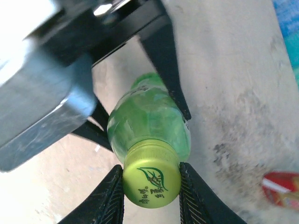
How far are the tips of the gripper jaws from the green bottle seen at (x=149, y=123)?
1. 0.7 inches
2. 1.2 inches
2
